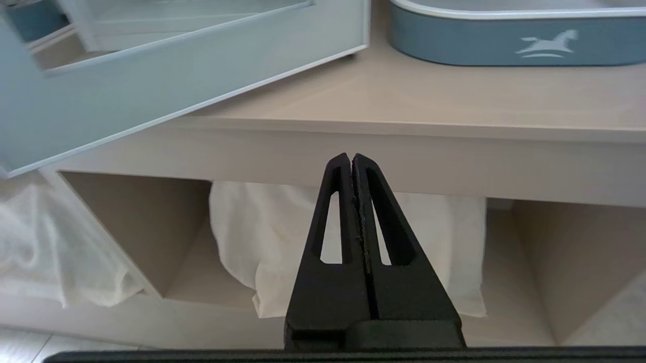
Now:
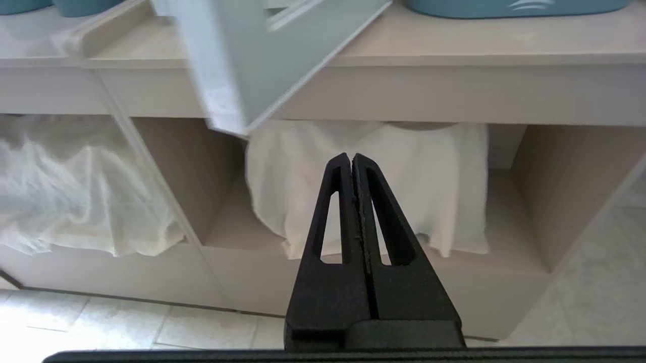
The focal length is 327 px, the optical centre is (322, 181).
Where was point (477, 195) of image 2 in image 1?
[475, 253]
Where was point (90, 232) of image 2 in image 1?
[38, 277]
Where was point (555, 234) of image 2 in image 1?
[565, 300]
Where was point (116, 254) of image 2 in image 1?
[66, 304]
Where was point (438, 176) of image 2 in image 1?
[429, 235]
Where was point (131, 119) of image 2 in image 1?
[60, 173]
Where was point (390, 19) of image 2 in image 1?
[367, 61]
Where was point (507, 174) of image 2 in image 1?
[509, 217]
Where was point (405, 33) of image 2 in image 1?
[385, 84]
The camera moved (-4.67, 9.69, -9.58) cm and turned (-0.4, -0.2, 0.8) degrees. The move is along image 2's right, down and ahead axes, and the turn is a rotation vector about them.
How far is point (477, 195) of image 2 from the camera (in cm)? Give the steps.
Same point in image 1: (475, 253)
Lens distortion: small
Corrected for the turn = (475, 253) rotated by (0.4, 0.2, -0.8) degrees = (477, 249)
Parallax in y = 249 - 195 = 54 px
Pixels from centre = 249 - 181 = 68 px
Depth = (focal length * move down - pixels from centre * move ahead) / parallax = (327 * 9.69 - 68 * (-9.58)) / 54 = (3168.63 - (-651.44)) / 54 = 3820.07 / 54 = 70.7 cm
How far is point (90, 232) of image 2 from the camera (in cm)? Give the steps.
Same point in image 1: (38, 277)
Lens distortion: small
Corrected for the turn = (38, 277) rotated by (0.4, 0.2, -0.8) degrees = (42, 278)
Parallax in x = 42 - 90 = -48 px
Pixels from centre = 42 - 322 = -280 px
Depth = (focal length * move right - pixels from centre * move ahead) / parallax = (327 * (-4.67) - (-280) * (-9.58)) / (-48) = (-1527.09 - 2682.4) / (-48) = -4209.49 / (-48) = 87.7 cm
